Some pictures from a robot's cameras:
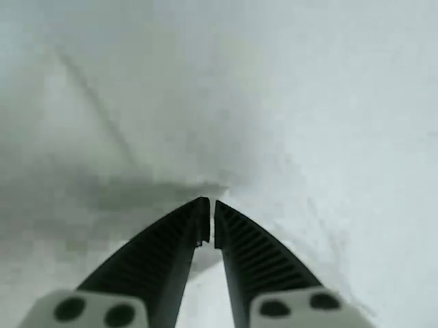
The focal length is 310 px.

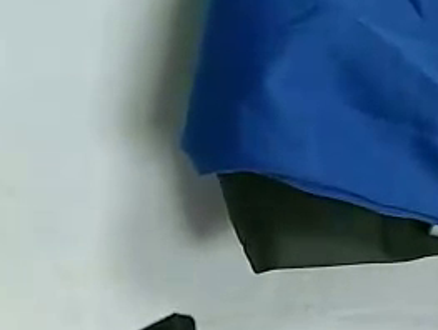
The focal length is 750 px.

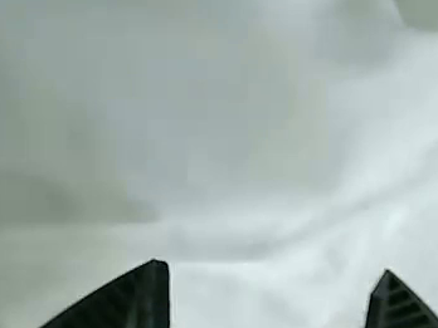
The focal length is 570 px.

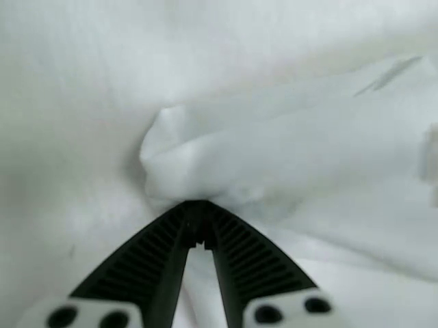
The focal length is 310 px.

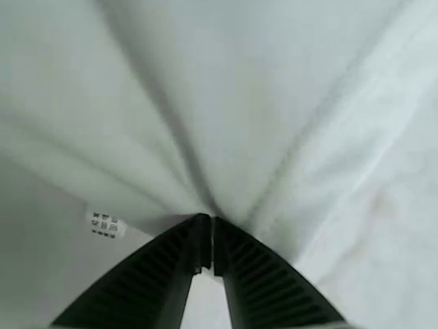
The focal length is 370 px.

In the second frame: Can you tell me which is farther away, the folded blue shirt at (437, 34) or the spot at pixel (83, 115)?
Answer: the spot at pixel (83, 115)
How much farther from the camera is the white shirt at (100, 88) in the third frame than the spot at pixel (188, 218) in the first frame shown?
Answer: 4.7 cm
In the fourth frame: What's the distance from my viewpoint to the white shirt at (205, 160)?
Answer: 12.7 cm
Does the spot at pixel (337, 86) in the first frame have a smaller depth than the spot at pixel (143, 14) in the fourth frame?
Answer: no
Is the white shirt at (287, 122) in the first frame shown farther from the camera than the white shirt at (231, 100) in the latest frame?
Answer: yes
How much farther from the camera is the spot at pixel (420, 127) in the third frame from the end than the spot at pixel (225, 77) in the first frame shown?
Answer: 3.3 cm
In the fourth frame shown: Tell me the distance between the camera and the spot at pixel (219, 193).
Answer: 13.3 cm
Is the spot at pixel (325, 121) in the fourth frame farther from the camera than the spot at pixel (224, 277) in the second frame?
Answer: no
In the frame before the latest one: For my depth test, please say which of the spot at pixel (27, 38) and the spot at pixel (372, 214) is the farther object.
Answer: the spot at pixel (372, 214)
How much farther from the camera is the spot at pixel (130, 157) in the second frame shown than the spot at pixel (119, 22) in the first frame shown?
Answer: 19.3 cm
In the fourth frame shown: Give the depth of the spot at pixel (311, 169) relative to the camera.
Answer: 13.5 cm
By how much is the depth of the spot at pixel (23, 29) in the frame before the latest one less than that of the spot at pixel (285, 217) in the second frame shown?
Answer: 14.5 cm
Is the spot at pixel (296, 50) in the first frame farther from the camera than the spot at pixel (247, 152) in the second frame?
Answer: no
